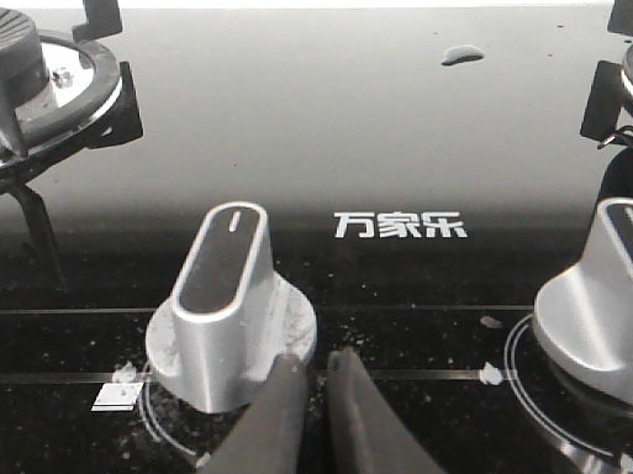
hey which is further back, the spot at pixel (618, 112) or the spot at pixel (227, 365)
the spot at pixel (618, 112)
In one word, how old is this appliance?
Unknown
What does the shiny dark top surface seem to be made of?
It looks like black tempered glass.
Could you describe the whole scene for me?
This is a close view of a glossy black gas stove top with silver control knobs near the front and parts of burners at the left and right edges. White Chinese characters are printed on the dark surface, which has some smudges and a droplet-like spot on it. Two dark gripper fingers poke in at the bottom of the view.
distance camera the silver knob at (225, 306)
4.9 inches
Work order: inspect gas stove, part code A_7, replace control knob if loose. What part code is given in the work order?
Part code A_7
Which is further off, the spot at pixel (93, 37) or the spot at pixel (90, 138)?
the spot at pixel (93, 37)
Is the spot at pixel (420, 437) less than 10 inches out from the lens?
yes
